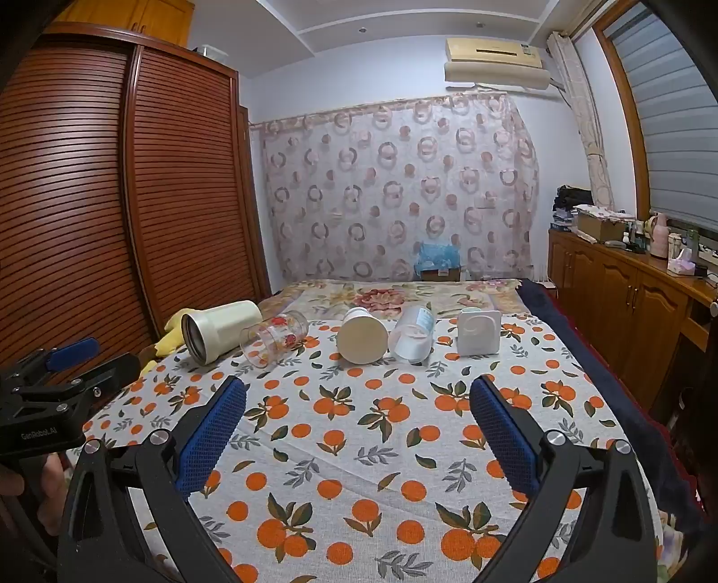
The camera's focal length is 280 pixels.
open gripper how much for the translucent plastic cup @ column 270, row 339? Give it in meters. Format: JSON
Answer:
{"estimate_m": 0.056}
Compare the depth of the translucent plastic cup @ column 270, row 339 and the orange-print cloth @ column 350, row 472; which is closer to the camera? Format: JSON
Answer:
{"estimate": "orange-print cloth"}
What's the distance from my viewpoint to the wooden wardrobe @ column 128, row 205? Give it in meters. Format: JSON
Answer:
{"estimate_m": 0.673}
